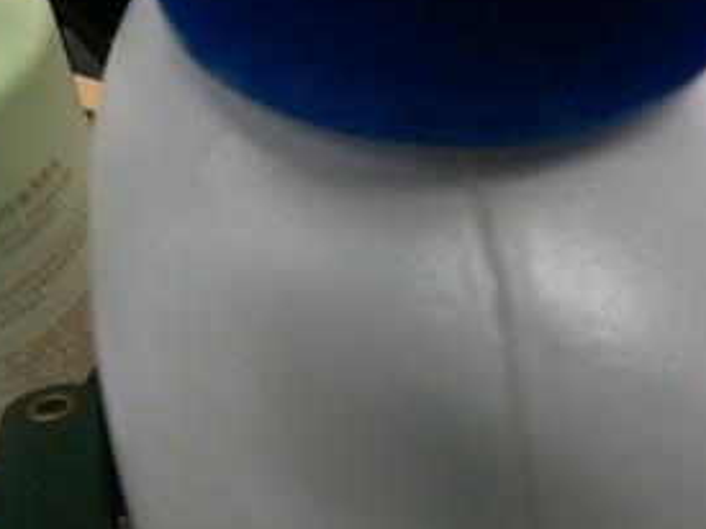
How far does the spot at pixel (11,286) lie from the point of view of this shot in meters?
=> Close to 0.10 m.
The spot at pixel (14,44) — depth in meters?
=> It's 0.09 m away.
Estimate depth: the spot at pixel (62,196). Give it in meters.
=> The spot at pixel (62,196) sits about 0.10 m away.
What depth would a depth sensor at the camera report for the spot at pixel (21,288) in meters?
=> Somewhere near 0.10 m.
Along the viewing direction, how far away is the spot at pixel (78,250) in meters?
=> That's 0.10 m.
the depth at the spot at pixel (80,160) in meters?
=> Its depth is about 0.09 m.
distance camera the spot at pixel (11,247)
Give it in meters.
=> Around 0.10 m.
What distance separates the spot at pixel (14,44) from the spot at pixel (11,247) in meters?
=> I get 0.04 m.
